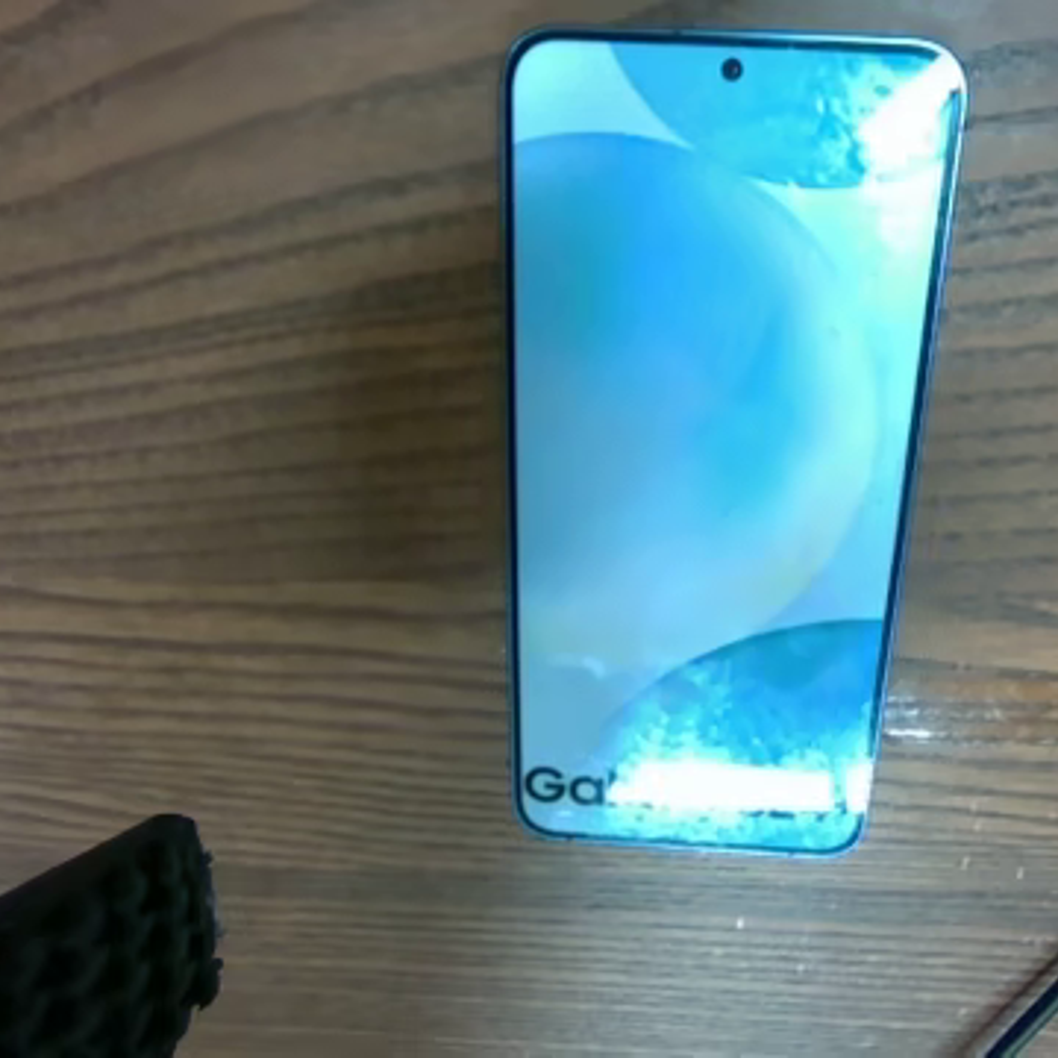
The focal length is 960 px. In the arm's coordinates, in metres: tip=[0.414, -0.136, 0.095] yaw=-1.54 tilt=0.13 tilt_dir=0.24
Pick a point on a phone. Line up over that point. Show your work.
Phone: pixel (730, 442)
Spot straight below the gripper: (682, 551)
Gap right in the image ≈ 0.009 m
Gap up in the image ≈ 0.021 m
Image right, in the arm's axes = (cos(yaw), sin(yaw)) = (cos(-1.54), sin(-1.54)) = (0.031, -1.000)
Image up, in the arm's axes = (-sin(yaw), cos(yaw)) = (1.000, 0.031)
Move = gap right × image right + gap up × image up = 0.009 × (0.031, -1.000) + 0.021 × (1.000, 0.031) = (0.021, -0.008) m
New position = tip + move = (0.414, -0.136) + (0.021, -0.008) = (0.435, -0.144) m
Length of the move = √(0.021² + (-0.008)²) = 0.022 m
Lined up to begin with (within 0.02 m)? 0.022 ≥ 0.02, so no
